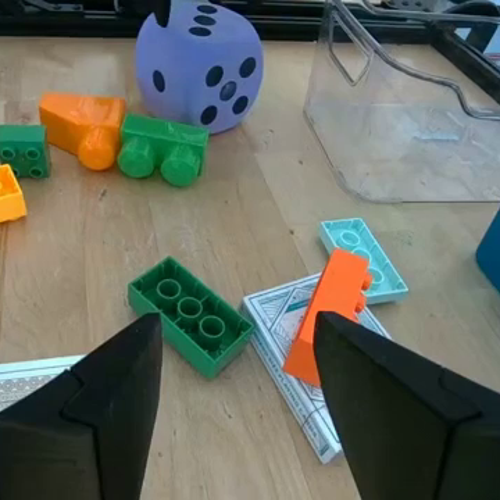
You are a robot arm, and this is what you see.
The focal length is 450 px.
Would moving the gripper rightward in the image take it from the green brick at [190, 318] toward the orange brick at [335, 281]?
Yes.
Turning the picture a quarter turn clockwise, is the green brick at [190, 318] then below or above the orange brick at [335, 281]?
Above.
